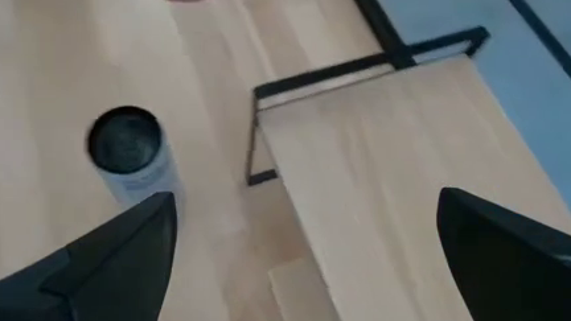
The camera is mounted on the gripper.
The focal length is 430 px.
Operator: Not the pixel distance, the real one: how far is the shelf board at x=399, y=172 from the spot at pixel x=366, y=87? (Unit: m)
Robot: 0.075 m
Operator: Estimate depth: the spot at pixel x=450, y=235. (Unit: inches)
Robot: 4.1 in
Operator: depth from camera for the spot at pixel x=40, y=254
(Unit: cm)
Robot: 40.5 cm
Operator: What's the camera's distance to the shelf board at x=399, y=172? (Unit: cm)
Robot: 32.4 cm
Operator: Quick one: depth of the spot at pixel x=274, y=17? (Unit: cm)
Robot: 55.3 cm
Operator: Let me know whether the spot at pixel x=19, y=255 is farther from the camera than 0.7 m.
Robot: nope
